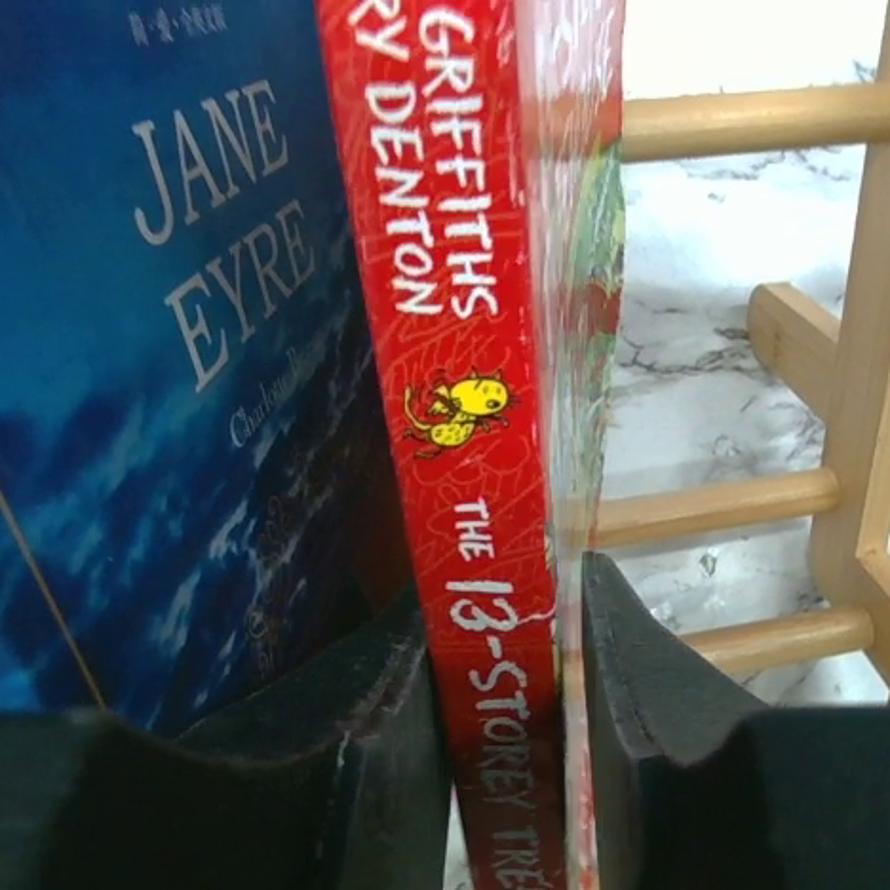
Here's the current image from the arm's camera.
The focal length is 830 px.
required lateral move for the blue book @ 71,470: Left.
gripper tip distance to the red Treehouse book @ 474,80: 96 millimeters.
